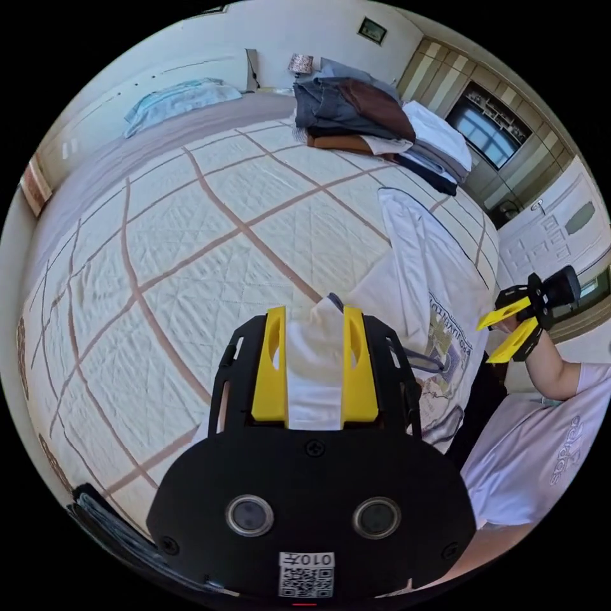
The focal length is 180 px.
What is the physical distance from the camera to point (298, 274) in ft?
0.744

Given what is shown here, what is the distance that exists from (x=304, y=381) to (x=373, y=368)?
12.0cm

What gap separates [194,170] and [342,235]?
35.4cm

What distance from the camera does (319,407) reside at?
0.175 m

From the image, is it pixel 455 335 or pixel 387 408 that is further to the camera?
pixel 455 335

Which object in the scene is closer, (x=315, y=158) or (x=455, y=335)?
(x=455, y=335)

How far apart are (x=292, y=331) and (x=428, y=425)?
9.44 inches

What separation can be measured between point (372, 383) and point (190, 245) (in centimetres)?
27.0

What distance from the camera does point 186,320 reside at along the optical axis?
18.3 cm

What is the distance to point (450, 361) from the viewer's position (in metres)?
0.227

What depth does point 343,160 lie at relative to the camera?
0.356 meters

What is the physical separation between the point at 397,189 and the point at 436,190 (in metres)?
0.260

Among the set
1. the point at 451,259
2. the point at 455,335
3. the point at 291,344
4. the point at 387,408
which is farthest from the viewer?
the point at 451,259

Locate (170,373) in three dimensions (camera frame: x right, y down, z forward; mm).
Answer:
(-157, 71, 162)

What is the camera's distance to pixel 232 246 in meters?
0.223

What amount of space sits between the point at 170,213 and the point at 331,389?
0.363 m

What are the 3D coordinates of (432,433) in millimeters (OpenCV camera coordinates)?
(186, 180, 188)

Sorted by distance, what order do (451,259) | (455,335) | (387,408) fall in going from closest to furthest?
(387,408) < (455,335) < (451,259)

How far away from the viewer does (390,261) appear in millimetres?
258

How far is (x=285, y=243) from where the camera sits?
0.783 ft

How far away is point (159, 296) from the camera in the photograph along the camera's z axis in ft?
0.600

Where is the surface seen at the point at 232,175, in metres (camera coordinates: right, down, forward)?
(-0.146, -0.267, 0.273)

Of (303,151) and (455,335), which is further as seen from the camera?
(303,151)
